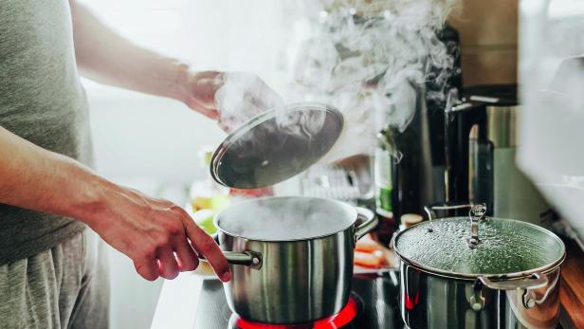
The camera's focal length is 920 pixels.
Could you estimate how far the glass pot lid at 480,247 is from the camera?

About 4 feet

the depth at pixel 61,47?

About 5 feet

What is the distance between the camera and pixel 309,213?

About 5 feet

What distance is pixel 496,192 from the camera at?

About 6 feet

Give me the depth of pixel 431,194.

About 6 feet

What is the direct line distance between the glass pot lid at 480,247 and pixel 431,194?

About 2 feet

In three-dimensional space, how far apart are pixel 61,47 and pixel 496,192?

About 3 feet

